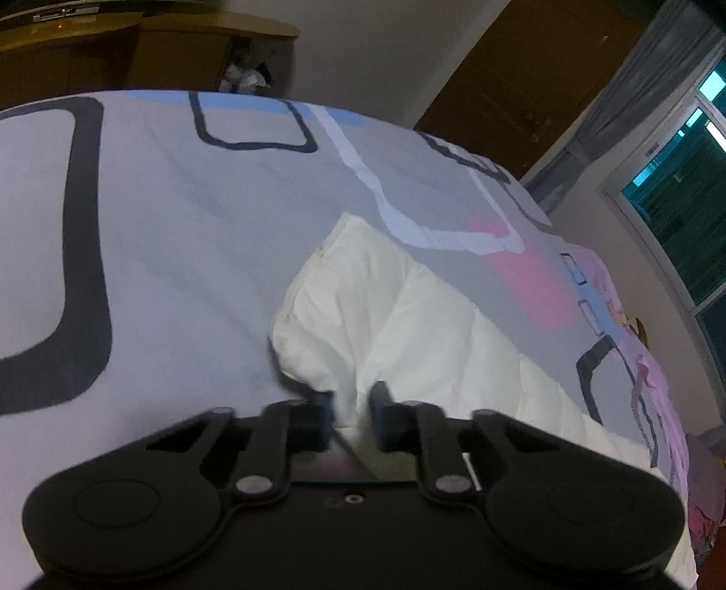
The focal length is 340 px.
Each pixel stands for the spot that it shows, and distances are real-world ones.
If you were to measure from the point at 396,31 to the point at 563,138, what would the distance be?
3.710ft

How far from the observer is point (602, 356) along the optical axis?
1.243 ft

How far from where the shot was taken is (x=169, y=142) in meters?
0.181

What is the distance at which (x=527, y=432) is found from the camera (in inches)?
3.17

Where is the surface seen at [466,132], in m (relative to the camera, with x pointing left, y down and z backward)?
(-0.697, -1.097, -1.831)

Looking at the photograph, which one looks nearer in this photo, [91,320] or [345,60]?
[91,320]

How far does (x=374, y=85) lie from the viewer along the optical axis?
181.9 centimetres

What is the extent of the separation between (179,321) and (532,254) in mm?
419

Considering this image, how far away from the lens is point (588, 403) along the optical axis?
29.5 centimetres

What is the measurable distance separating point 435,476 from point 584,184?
195.8 centimetres

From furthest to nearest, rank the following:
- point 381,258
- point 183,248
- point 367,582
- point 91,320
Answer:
point 381,258, point 183,248, point 91,320, point 367,582

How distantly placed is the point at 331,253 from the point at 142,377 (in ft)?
0.374

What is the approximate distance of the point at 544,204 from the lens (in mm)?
1527

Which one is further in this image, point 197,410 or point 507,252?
point 507,252

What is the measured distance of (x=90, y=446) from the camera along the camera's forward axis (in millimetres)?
93

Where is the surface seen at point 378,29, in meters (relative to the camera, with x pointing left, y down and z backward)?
(-0.137, -1.590, -1.439)

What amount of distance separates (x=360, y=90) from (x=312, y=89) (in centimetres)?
32.7

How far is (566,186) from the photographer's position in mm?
1437

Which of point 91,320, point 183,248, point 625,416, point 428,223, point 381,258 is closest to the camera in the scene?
point 91,320

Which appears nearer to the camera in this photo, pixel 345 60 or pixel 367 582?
pixel 367 582

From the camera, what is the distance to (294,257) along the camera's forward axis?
191 mm

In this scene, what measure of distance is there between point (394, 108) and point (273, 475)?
2.477 metres

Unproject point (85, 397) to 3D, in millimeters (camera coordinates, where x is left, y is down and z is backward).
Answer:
(108, 36, -101)
